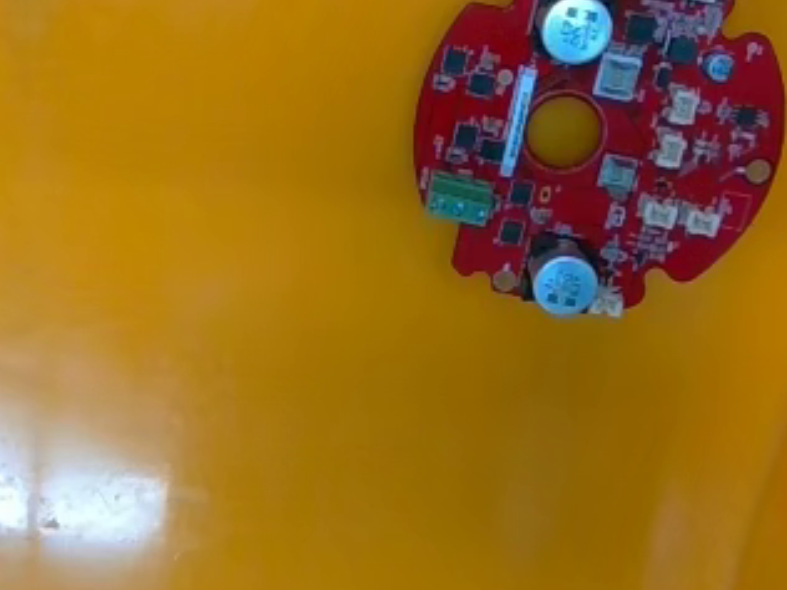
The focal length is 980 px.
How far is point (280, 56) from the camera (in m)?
0.244
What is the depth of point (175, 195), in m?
0.256
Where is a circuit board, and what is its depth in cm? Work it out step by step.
Location: (688, 140)
Endpoints: (419, 102), (777, 164)
Span in the image = √((777 − 419)² + (164 − 102)²) = 363 px
True span ≈ 9.1 cm
Distance from the camera = focal length × true span ÷ span in the image = 980 × 9.1 ÷ 363 = 24.6 cm
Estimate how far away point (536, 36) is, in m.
0.238
